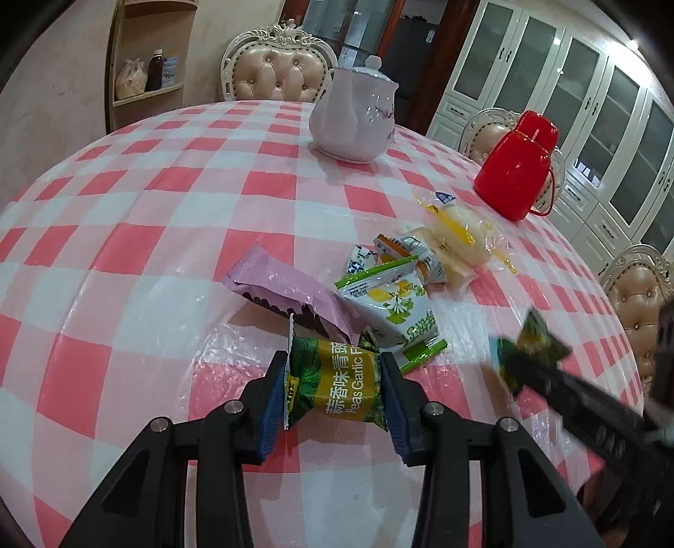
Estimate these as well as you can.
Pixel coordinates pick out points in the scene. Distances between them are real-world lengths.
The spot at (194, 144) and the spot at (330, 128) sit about 0.196 meters from each other.
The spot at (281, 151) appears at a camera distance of 0.319 meters.
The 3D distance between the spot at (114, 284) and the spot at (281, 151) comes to 0.277 meters.
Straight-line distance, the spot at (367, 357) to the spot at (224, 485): 0.081 meters.
